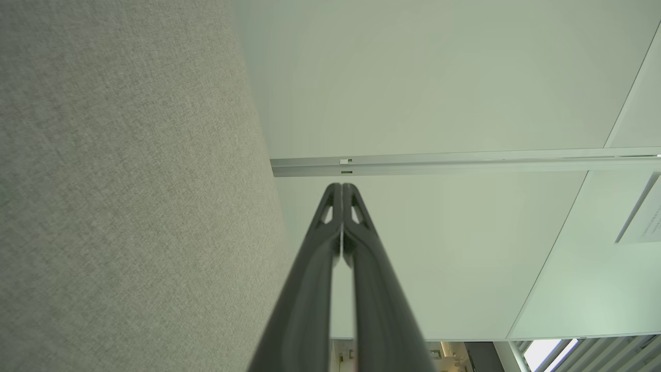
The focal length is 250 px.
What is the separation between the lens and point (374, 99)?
25.73 inches

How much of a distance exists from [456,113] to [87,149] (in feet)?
2.35

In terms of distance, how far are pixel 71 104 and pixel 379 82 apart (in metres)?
0.60

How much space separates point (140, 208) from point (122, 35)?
11.2 cm

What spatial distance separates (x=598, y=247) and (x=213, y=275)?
4.089 feet

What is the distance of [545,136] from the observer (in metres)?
0.66

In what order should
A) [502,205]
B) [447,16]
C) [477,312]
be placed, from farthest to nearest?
[477,312]
[502,205]
[447,16]

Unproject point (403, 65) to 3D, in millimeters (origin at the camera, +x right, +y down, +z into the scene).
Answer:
(176, -271, 605)

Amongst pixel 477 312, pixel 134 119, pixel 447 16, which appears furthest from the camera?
pixel 477 312

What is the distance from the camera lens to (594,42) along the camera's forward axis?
532mm

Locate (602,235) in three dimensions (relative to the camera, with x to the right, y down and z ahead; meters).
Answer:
(0.943, 0.201, 0.819)

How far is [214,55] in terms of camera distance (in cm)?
26.2

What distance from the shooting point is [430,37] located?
570 millimetres

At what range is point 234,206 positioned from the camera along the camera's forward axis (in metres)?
0.29

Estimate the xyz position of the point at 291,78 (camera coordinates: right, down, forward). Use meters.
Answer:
(-0.099, -0.252, 0.638)

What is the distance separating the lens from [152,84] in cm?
17.7

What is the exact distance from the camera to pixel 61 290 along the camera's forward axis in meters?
0.12

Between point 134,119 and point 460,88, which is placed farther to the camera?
point 460,88

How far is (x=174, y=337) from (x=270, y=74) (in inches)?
23.25

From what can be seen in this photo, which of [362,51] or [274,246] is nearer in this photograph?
[274,246]

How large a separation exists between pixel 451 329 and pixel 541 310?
38.9 centimetres

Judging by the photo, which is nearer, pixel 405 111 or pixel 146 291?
pixel 146 291

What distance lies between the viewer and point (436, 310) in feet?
3.64
